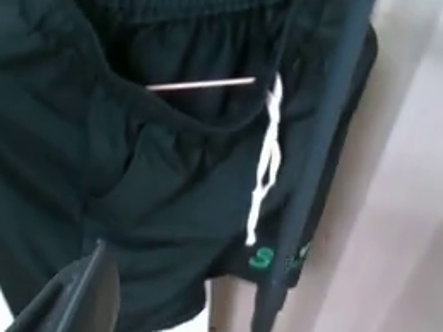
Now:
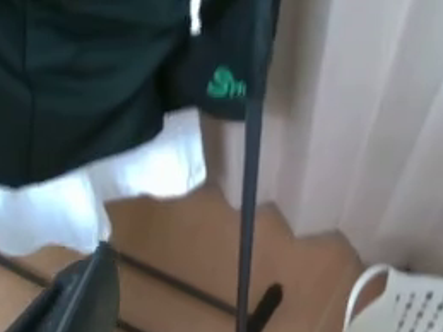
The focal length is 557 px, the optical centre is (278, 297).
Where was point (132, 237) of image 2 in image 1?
out of view
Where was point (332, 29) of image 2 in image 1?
[357, 234]
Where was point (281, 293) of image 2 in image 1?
out of view
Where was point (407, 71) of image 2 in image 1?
[425, 285]
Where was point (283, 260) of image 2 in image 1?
out of view
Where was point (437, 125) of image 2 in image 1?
out of view
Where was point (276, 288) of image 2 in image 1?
out of view
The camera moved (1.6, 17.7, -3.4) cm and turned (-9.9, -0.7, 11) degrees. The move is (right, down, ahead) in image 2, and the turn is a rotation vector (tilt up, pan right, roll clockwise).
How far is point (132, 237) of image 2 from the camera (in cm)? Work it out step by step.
Match in image 1: out of view, so can't triangulate
Depth ≈ 142.1 cm
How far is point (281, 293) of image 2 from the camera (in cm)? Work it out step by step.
Match in image 1: out of view, so can't triangulate
Depth ≈ 138.7 cm
